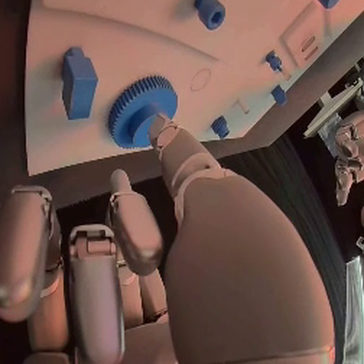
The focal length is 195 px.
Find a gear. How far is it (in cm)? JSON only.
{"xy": [143, 111], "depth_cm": 13.5}
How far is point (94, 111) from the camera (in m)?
0.127
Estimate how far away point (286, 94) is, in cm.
32.6
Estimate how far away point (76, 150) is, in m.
0.148
